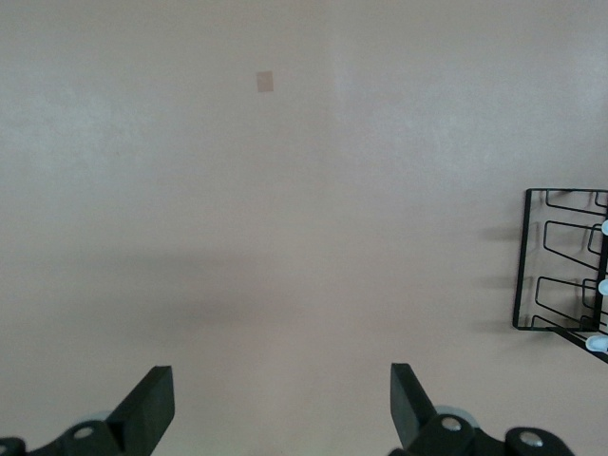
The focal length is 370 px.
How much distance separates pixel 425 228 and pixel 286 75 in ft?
1.040

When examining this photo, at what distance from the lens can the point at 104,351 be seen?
61.2 cm

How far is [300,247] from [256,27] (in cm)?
33.8

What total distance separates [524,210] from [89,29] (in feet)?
2.359

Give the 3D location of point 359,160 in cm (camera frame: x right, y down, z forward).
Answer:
(8.1, -11.1, 56.7)

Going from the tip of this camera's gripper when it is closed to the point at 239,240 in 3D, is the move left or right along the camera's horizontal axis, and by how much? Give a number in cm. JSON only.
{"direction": "left", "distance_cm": 9.6}

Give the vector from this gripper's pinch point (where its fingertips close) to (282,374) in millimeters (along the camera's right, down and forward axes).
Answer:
(-30, 176, 449)

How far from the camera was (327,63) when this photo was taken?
0.548 m

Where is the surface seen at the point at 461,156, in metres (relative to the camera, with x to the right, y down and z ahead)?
(0.237, -0.117, 0.564)

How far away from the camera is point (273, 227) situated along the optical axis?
0.582 m

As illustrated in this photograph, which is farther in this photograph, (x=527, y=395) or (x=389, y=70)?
(x=527, y=395)

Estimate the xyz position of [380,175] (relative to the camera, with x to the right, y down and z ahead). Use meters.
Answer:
(0.114, -0.088, 0.569)

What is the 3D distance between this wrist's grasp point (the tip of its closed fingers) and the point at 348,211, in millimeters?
430

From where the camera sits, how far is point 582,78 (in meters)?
0.546

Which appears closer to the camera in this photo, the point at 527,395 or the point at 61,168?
the point at 61,168

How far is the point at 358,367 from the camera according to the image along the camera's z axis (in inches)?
24.01

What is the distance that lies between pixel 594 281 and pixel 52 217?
872 millimetres

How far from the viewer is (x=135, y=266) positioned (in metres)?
0.593

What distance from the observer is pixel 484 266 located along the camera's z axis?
0.585m

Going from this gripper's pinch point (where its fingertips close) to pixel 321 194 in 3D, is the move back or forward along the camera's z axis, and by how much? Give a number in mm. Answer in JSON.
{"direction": "forward", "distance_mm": 410}

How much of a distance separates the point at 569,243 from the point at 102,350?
781mm

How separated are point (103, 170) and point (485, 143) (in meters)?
0.595

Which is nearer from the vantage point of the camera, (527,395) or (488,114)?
(488,114)

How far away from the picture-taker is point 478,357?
605 mm

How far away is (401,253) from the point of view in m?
0.585
